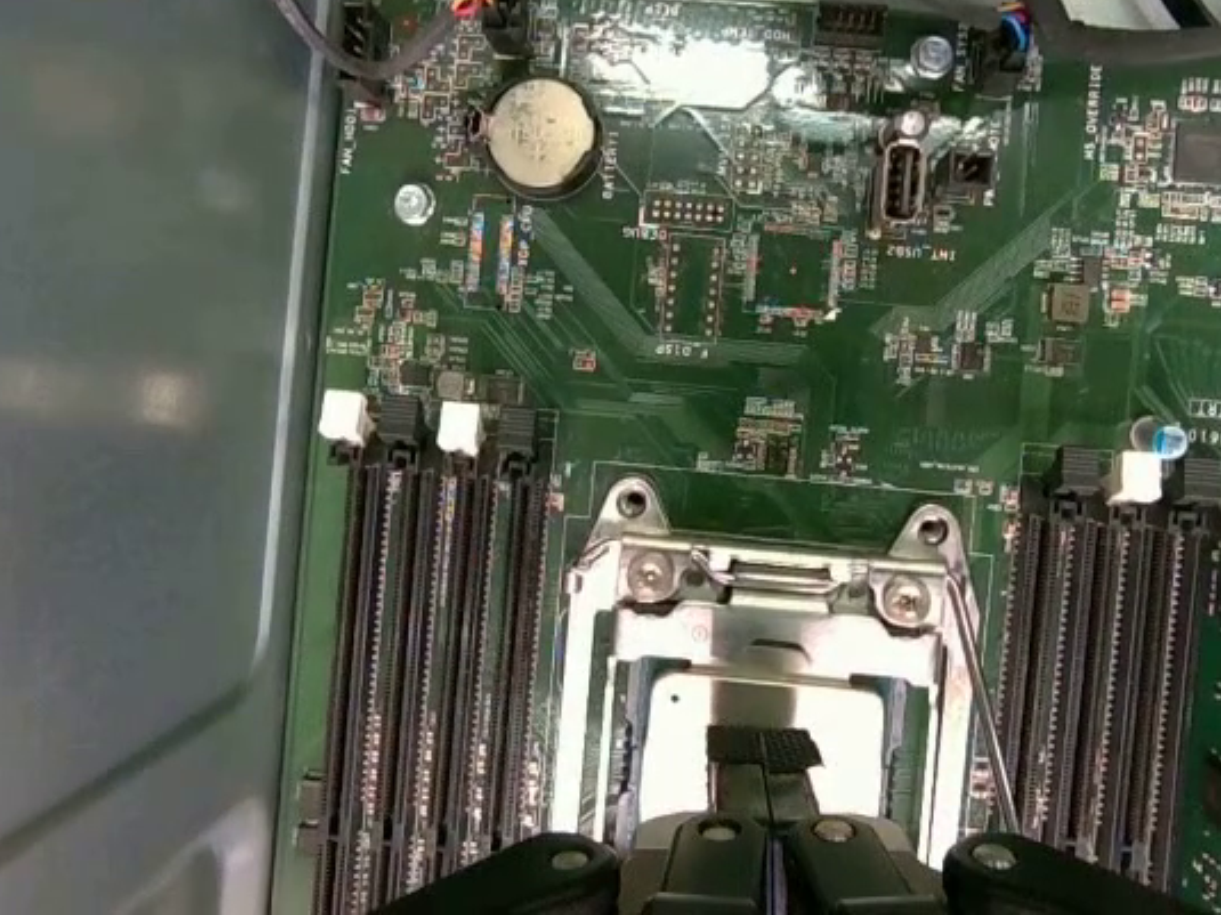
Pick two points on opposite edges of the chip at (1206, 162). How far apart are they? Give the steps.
Physical span ≈ 1.2 cm
Opposite edges: (1206, 122), (1206, 185)
Span in pixels = 185 - 122 = 63 px
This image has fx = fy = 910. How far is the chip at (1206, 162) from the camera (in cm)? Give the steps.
Depth = focal length × physical span / span in pixels = 910 × 1.2 / 63 = 17.3 cm
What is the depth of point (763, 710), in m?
0.158
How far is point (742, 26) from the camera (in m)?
0.169
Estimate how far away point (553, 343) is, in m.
0.170
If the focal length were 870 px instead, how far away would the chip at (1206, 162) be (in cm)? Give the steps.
Depth = focal length × physical span / span in pixels = 870 × 1.2 / 63 = 16.6 cm
